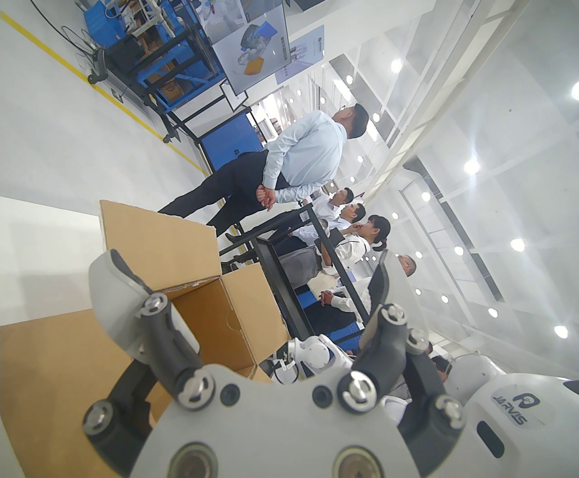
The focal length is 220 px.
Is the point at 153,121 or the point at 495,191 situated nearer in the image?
the point at 153,121

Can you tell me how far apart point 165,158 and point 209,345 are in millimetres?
2385

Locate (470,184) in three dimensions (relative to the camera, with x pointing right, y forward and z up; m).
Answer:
(4.110, 4.385, 1.230)

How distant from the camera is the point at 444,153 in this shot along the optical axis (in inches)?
184.06

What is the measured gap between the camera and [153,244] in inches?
12.01

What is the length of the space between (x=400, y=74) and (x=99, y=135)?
18.014 ft

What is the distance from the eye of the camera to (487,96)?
3.56 meters

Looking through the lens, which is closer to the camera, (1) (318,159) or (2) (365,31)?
(1) (318,159)

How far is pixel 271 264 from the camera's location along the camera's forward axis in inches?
50.23

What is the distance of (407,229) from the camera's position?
6.32 metres

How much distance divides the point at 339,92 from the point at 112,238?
20.290ft

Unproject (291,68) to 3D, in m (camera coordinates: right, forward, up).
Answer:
(0.209, 3.116, 2.591)

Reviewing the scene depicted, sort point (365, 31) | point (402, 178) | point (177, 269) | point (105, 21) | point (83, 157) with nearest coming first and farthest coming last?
1. point (177, 269)
2. point (83, 157)
3. point (105, 21)
4. point (365, 31)
5. point (402, 178)

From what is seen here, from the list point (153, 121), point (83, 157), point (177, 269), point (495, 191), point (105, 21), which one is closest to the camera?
point (177, 269)

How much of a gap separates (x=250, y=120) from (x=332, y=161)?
3.04 metres

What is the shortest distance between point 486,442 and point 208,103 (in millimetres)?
3803

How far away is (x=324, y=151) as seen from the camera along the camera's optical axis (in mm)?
1329

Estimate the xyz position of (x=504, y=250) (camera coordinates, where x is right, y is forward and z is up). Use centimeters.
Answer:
(462.7, 412.4, -16.4)

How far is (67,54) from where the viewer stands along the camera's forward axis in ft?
4.75

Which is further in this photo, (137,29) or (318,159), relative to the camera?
(137,29)

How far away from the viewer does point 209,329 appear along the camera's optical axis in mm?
512

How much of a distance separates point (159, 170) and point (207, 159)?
1.62m

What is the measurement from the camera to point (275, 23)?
2006mm
